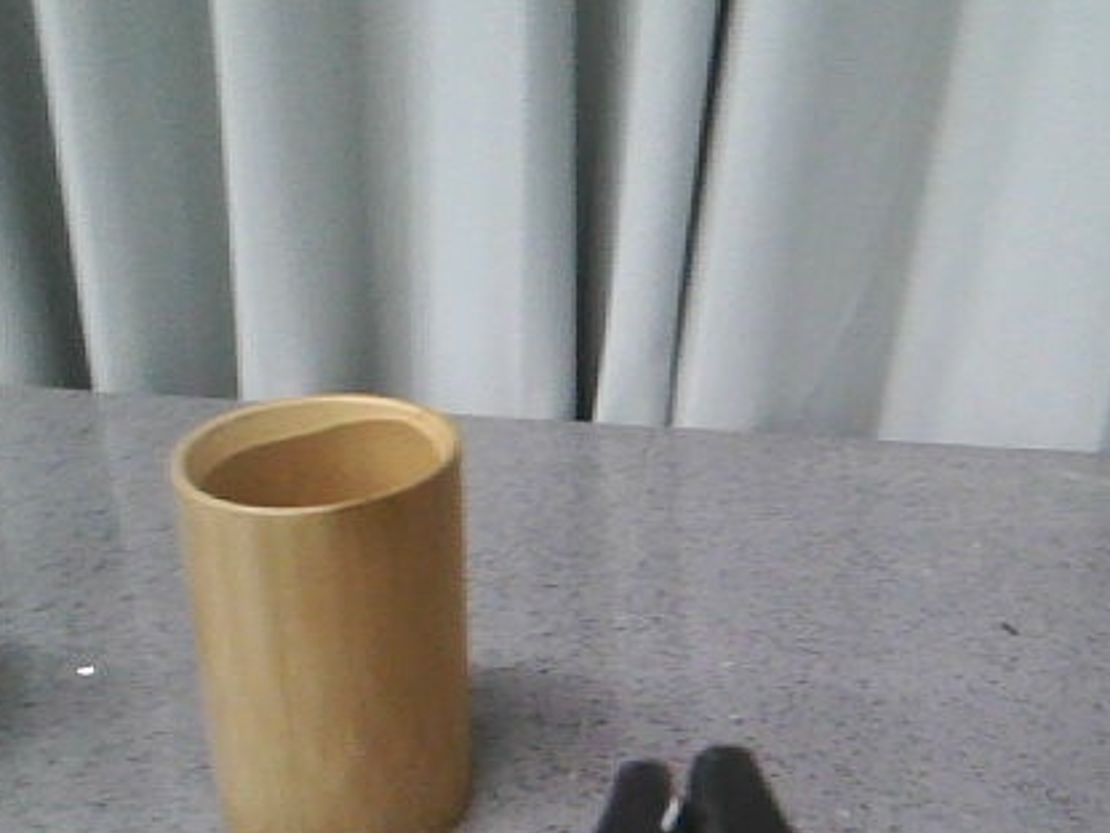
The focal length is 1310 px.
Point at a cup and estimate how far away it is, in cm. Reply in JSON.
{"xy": [316, 511], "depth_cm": 34.2}
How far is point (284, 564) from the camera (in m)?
0.35
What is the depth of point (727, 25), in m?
0.64
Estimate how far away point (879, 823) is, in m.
0.43
